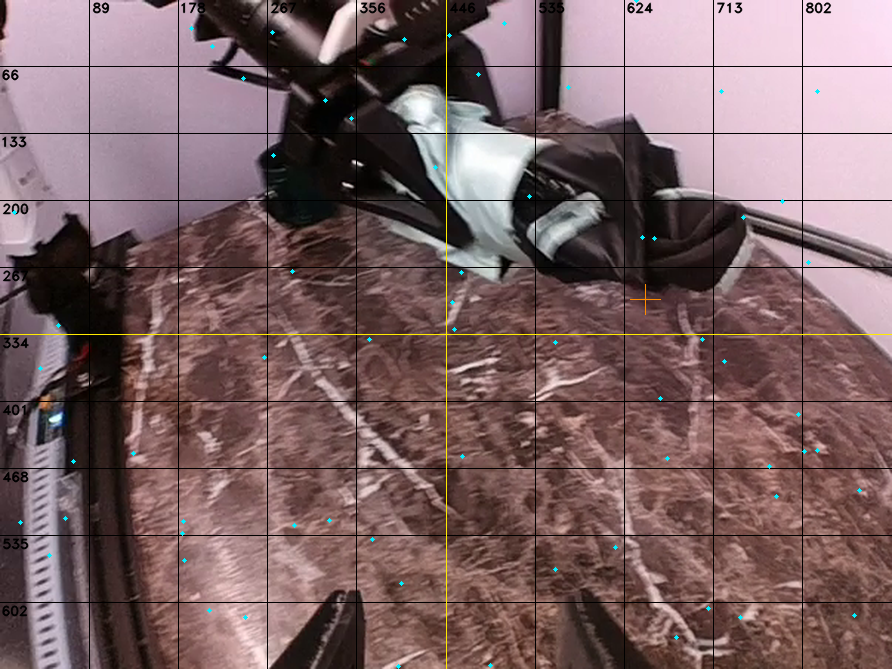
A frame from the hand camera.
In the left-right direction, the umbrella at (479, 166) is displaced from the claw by 0.7cm to the right.
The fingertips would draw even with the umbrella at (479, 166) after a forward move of 14.9cm.
